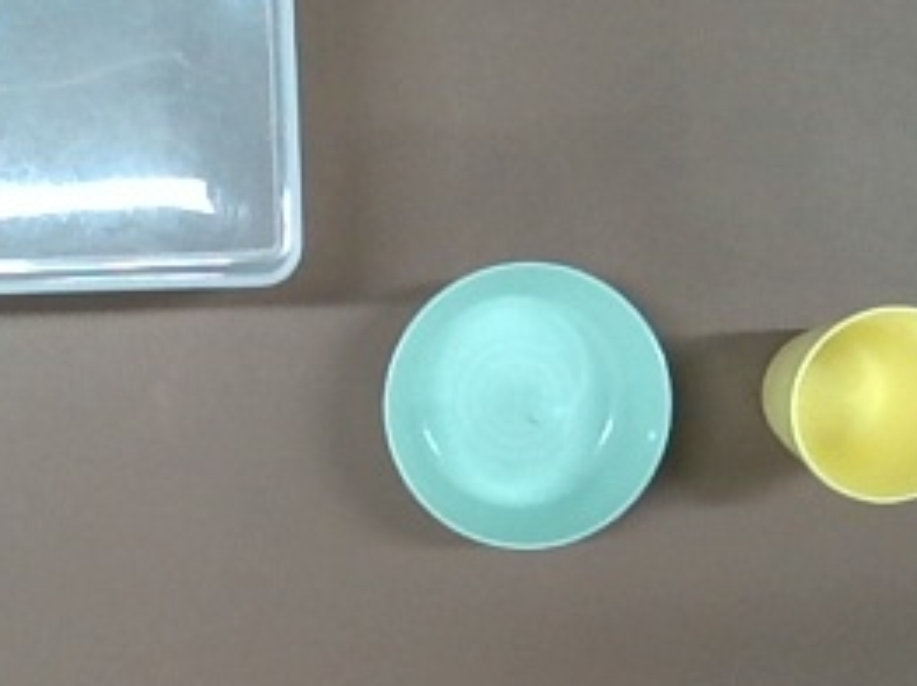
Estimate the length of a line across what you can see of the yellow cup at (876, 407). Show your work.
Real span ≈ 7.7 cm
Endpoints: (876, 309), (876, 502)
Span in the image = 502 − 309 = 193 px
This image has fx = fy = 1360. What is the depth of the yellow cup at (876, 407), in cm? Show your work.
Depth = focal length × real span / span in the image = 1360 × 7.7 / 193 = 54.3 cm
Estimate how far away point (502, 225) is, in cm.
59.8
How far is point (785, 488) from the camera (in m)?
0.611
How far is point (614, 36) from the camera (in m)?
0.586
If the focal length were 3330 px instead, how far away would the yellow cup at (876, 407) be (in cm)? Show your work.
Depth = focal length × real span / span in the image = 3330 × 7.7 / 193 = 132.9 cm
